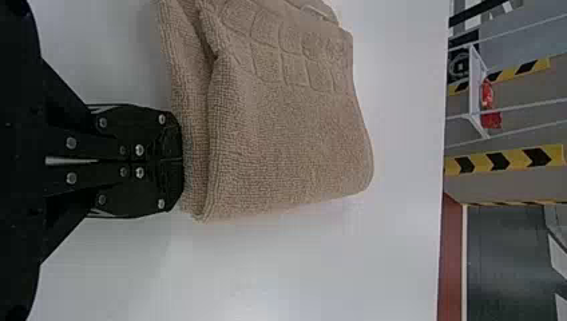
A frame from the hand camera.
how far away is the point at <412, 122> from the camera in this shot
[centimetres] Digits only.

44.2

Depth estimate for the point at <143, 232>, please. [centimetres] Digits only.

19.1

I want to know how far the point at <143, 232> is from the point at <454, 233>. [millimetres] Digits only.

2848

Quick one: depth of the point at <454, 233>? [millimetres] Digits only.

2510

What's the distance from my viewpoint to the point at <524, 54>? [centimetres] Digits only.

190.6

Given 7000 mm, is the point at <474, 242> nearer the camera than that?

Yep

